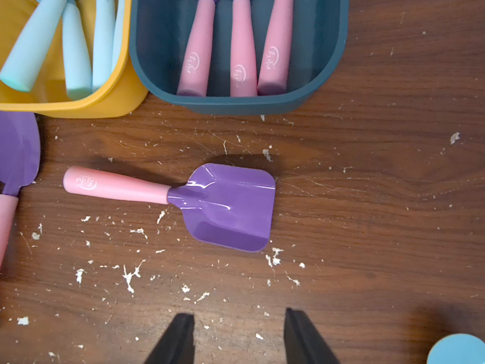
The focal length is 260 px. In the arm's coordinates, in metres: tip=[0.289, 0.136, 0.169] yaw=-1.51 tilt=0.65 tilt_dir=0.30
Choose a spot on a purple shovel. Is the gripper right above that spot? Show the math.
Purple shovel: pixel (224, 200)
Going straight down, the gripper lands at: (260, 265)
Error right in the image ≈ -0.033 m
Error up in the image ≈ 0.056 m
Image right, in the arm's axes = (cos(yaw), sin(yaw)) = (cos(-1.51), sin(-1.51)) = (0.061, -0.998)
Image up, in the arm's axes = (-sin(yaw), cos(yaw)) = (0.998, 0.061)
Move = error right × image right + error up × image up = -0.033 × (0.061, -0.998) + 0.056 × (0.998, 0.061) = (0.054, 0.036) m
Target = tip + move = (0.289, 0.136) + (0.054, 0.036) = (0.343, 0.172) m
Length of the move = √(0.054² + 0.036²) = 0.065 m
Lined up (within 0.02 m)? 0.065 ≥ 0.02, so no
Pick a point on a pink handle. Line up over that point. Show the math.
Pink handle: pixel (88, 182)
Going straight down, the gripper lands at: (260, 265)
Error right in the image ≈ -0.166 m
Error up in the image ≈ 0.072 m
Image right, in the arm's axes = (cos(yaw), sin(yaw)) = (cos(-1.51), sin(-1.51)) = (0.061, -0.998)
Image up, in the arm's axes = (-sin(yaw), cos(yaw)) = (0.998, 0.061)
Move = error right × image right + error up × image up = -0.166 × (0.061, -0.998) + 0.072 × (0.998, 0.061) = (0.062, 0.170) m
Target = tip + move = (0.289, 0.136) + (0.062, 0.170) = (0.351, 0.306) m
Length of the move = √(0.062² + 0.170²) = 0.181 m
Lined up before moving (within 0.02 m)? 0.181 ≥ 0.02, so no
